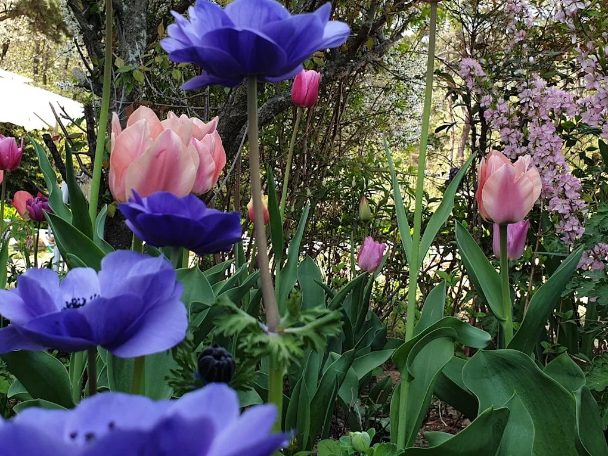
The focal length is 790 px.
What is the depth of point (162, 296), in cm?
43.7
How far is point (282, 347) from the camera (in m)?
0.460
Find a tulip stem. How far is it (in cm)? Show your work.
Location: (416, 219)
Edges: (401, 444), (436, 2)
Apparent size = √((436 − 401)² + (444 − 2)²) = 443 px
Physical size ≈ 41.7 cm
Distance from the camera = focal length × physical size ÷ apparent size = 790 × 41.7 ÷ 443 = 74.4 cm
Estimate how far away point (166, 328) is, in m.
0.430
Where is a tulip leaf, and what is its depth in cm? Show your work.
Location: (399, 208)
Edges: (385, 139), (410, 263)
Apparent size = √((410 − 385)² + (263 − 139)²) = 126 px
Physical size ≈ 12.1 cm
Distance from the camera = focal length × physical size ÷ apparent size = 790 × 12.1 ÷ 126 = 75.9 cm
